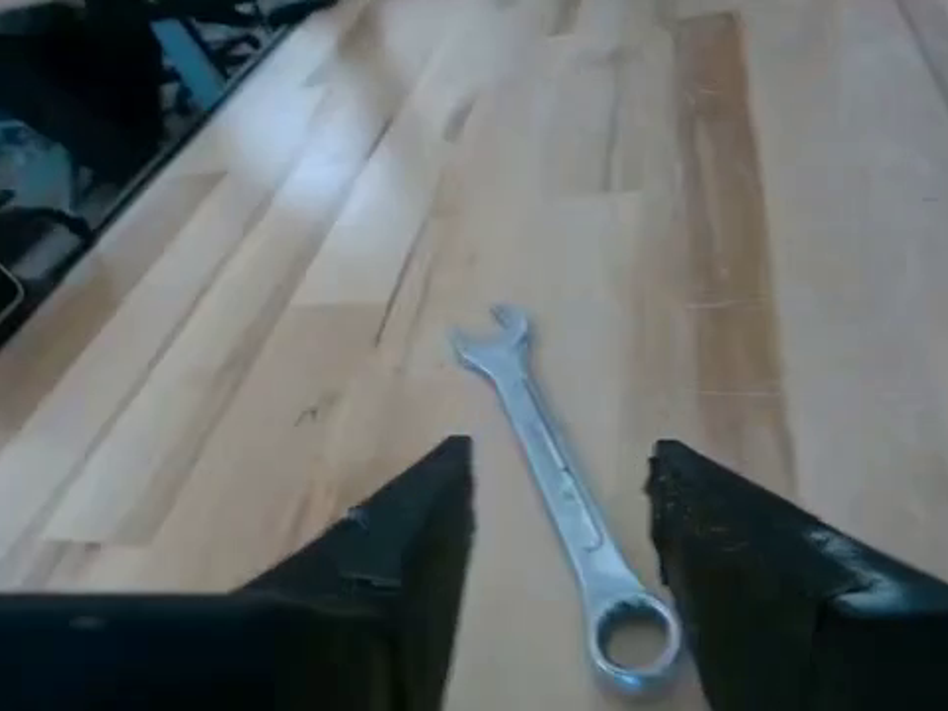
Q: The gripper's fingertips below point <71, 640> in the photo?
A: No
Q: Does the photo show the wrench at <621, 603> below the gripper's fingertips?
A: Yes
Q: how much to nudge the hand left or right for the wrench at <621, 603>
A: Right: 0.016m
